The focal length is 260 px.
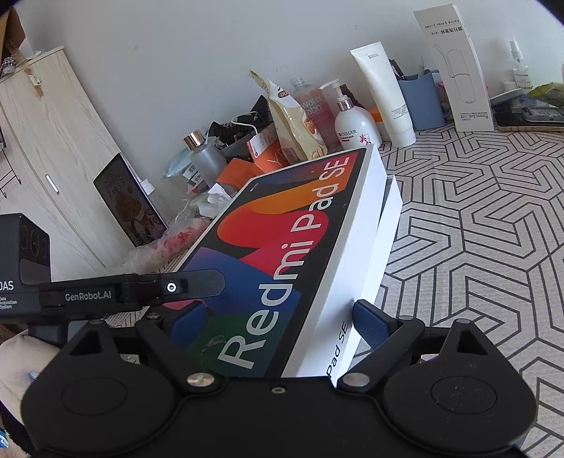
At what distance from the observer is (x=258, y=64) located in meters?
0.525

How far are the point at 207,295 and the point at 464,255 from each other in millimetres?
213

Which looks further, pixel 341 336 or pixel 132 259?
pixel 132 259

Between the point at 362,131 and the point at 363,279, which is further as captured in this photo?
the point at 362,131

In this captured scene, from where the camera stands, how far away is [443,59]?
0.269 m

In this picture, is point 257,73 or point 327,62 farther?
point 327,62

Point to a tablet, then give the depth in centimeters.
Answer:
[129,197], 55.9 centimeters

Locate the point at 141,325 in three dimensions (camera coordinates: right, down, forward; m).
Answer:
(-0.048, 0.029, 0.081)

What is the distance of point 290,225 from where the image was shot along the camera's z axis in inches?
6.93

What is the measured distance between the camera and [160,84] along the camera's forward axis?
667 mm

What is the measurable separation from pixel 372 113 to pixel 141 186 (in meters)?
0.512

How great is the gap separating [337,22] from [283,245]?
520 mm

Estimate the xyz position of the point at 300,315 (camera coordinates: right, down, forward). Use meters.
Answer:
(0.011, 0.032, 0.118)

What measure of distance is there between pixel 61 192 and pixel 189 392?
3.703 ft

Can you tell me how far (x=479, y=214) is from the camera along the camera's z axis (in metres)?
0.210

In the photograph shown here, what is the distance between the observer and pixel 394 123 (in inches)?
14.86

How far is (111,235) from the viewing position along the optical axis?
37.21 inches

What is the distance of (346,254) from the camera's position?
136 mm
